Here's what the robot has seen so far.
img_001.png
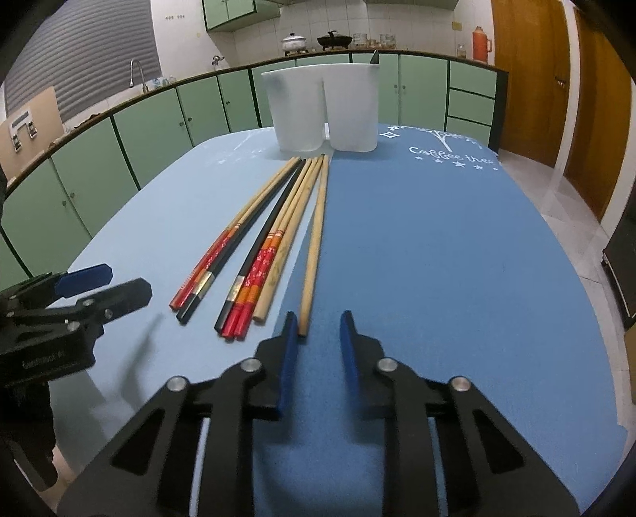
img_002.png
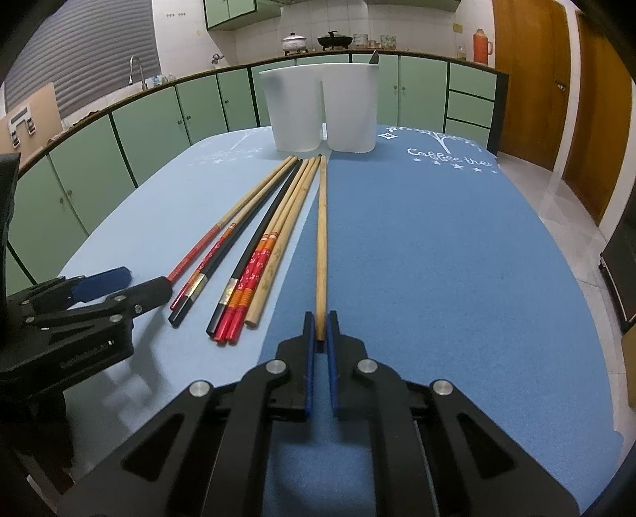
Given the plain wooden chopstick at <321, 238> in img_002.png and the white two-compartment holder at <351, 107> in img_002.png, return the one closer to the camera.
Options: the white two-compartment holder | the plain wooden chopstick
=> the plain wooden chopstick
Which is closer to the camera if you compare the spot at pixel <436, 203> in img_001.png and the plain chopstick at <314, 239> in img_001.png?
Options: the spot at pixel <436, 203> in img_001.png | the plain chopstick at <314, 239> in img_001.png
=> the plain chopstick at <314, 239> in img_001.png
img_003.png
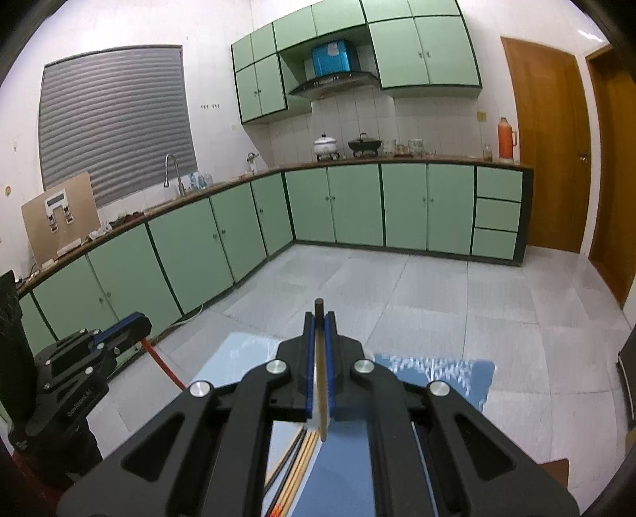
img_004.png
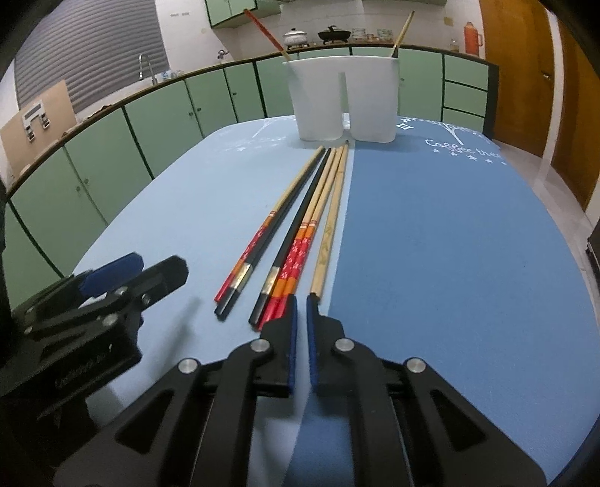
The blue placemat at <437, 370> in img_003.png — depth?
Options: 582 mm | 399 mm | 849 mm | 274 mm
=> 399 mm
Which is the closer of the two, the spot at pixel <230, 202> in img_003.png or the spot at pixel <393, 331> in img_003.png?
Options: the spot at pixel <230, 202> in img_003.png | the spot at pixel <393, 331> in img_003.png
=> the spot at pixel <393, 331> in img_003.png
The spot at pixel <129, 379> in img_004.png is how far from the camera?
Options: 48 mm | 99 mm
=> 99 mm
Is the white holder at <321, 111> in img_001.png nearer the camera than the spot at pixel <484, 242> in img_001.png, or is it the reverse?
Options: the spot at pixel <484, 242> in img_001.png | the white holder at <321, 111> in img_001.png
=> the spot at pixel <484, 242> in img_001.png
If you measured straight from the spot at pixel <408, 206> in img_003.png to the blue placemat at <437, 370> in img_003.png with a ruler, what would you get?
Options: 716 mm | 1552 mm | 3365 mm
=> 1552 mm
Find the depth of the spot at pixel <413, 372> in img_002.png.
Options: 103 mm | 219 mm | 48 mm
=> 103 mm
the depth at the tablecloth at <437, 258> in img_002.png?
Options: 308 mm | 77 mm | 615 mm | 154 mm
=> 154 mm
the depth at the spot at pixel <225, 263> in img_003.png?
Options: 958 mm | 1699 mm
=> 1699 mm
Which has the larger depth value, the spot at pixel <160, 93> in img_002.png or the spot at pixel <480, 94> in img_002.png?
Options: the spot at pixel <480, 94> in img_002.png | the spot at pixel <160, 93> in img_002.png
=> the spot at pixel <480, 94> in img_002.png
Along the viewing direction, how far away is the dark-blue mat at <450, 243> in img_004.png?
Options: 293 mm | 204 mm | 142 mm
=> 142 mm
